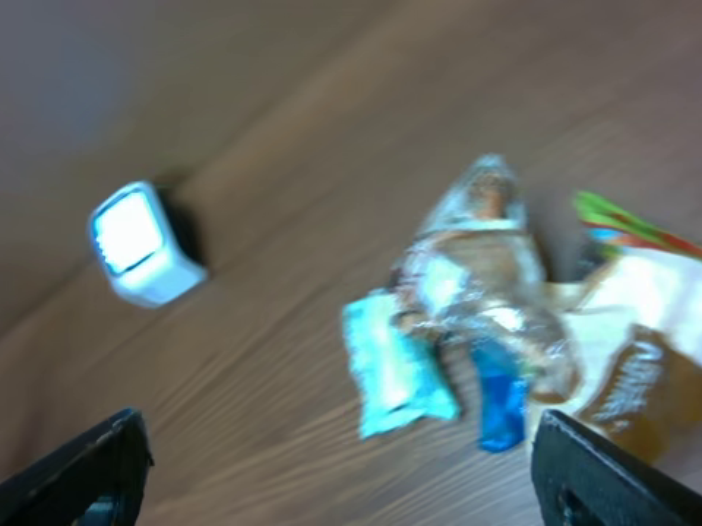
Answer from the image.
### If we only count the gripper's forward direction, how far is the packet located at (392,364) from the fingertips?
around 23.6 cm

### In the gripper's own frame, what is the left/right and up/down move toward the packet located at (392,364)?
right 4.2 cm, down 15.9 cm

